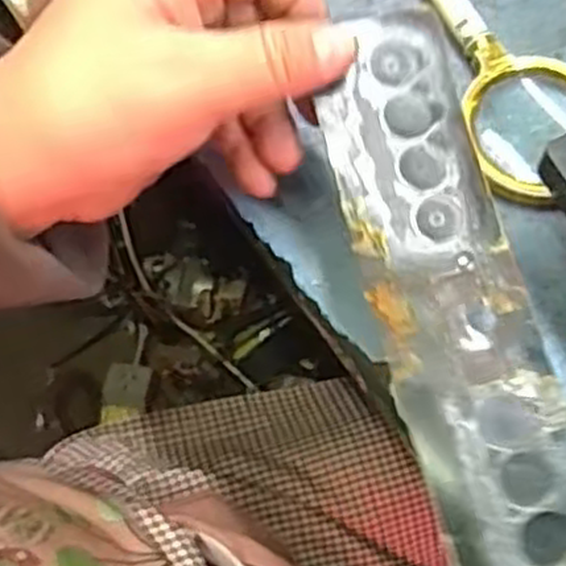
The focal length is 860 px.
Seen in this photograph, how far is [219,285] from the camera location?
3.836ft

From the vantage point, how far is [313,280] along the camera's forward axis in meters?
0.357

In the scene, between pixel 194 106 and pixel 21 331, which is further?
pixel 21 331

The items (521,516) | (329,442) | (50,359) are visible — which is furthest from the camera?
(50,359)

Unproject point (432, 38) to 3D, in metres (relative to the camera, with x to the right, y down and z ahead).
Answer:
(0.058, -0.093, 0.333)

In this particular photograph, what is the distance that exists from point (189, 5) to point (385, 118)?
7.9 cm

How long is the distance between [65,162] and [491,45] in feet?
0.644

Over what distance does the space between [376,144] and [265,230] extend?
0.071 metres

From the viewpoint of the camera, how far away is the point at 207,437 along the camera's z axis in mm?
615

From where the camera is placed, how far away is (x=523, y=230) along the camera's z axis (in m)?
0.361

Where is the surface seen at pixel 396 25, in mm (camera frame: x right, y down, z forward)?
(44, -97, 334)

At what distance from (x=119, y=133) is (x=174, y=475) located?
0.288 metres

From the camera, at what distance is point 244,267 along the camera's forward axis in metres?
1.181

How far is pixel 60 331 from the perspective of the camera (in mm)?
1225

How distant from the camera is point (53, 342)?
48.06 inches

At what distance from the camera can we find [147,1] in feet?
0.981

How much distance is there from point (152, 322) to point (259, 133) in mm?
835

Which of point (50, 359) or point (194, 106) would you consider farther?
point (50, 359)

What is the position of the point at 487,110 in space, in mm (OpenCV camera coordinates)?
(92, -77, 384)

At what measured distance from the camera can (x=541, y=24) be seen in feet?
1.331

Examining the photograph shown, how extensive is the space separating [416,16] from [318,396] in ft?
1.144

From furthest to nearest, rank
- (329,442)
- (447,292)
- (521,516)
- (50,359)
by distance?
(50,359), (329,442), (447,292), (521,516)

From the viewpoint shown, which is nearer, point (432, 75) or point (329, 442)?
point (432, 75)
